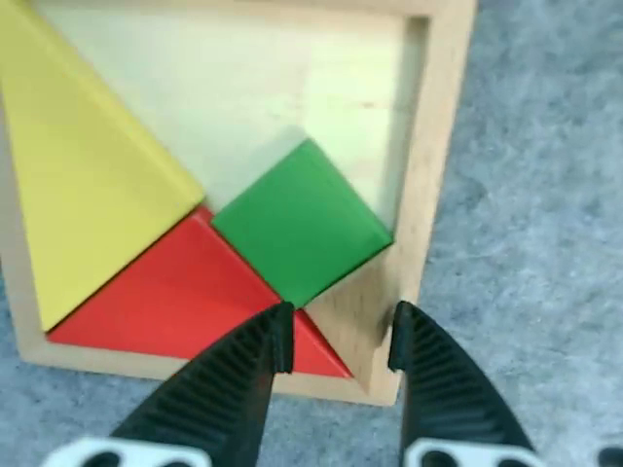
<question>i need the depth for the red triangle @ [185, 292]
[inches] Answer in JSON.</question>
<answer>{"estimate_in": 5.0}</answer>
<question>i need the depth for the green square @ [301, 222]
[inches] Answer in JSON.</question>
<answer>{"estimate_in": 4.5}</answer>
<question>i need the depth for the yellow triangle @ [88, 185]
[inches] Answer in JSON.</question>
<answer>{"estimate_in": 4.5}</answer>
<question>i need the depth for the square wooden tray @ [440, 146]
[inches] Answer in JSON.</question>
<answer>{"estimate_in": 4.3}</answer>
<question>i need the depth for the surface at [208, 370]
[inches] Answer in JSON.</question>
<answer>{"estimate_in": 3.8}</answer>
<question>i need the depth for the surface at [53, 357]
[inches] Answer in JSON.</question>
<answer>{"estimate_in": 5.5}</answer>
